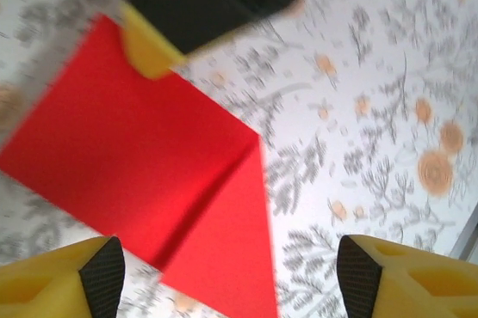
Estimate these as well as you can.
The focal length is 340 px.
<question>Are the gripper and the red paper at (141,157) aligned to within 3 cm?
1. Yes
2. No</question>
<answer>2</answer>
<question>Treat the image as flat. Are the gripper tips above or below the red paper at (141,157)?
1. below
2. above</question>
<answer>1</answer>
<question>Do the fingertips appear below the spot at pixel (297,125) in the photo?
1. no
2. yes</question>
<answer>2</answer>
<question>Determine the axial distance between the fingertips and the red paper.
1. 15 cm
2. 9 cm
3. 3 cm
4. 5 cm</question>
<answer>2</answer>
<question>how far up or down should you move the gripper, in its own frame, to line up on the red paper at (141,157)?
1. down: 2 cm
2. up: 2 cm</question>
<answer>1</answer>
